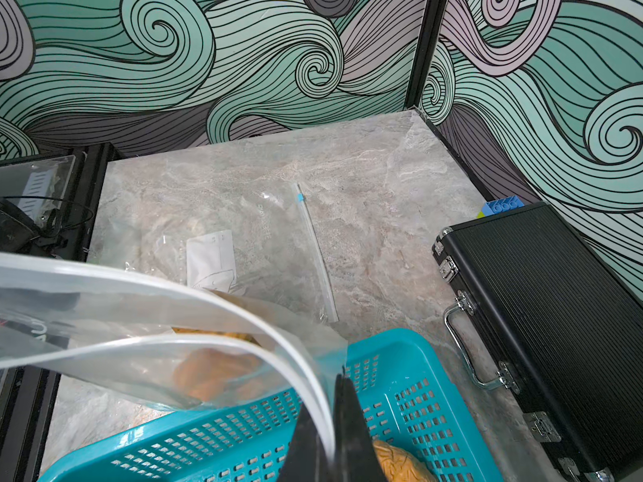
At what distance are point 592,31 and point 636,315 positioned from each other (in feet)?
1.171

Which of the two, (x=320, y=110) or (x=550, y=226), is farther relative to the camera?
(x=320, y=110)

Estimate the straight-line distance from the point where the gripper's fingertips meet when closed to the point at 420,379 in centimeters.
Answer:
22.7

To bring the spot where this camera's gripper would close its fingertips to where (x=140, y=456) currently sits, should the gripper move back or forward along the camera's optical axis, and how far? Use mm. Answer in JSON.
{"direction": "forward", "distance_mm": 160}

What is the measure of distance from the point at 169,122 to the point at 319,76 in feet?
1.172

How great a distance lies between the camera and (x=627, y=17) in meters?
0.306

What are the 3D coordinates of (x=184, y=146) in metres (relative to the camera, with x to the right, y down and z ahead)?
(-0.331, -0.217, 0.673)

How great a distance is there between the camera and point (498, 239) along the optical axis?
1.319 ft

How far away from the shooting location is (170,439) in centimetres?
25.4

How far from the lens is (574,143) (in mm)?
387

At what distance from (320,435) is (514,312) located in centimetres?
36.8

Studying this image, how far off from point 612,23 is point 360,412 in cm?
52.6

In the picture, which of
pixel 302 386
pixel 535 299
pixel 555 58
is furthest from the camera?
pixel 555 58

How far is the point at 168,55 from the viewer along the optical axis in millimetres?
533

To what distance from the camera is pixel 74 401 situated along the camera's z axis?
350mm

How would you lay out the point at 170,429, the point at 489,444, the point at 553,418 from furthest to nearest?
1. the point at 489,444
2. the point at 553,418
3. the point at 170,429

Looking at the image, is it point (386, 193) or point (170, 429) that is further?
point (386, 193)

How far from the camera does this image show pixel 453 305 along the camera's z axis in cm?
40.0

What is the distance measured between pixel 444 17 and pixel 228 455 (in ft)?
2.681

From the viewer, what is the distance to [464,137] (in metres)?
0.589

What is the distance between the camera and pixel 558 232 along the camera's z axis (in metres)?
0.409

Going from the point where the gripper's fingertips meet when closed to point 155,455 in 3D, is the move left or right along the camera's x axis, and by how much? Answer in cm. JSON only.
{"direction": "left", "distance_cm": 16.0}

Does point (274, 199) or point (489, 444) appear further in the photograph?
point (274, 199)

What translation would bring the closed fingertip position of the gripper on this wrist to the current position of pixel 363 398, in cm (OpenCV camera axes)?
(4.9, 13.8, 25.1)

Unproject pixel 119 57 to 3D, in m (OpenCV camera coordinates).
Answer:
(-0.371, -0.317, 0.514)

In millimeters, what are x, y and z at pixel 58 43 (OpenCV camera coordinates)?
(-448, -314, 480)
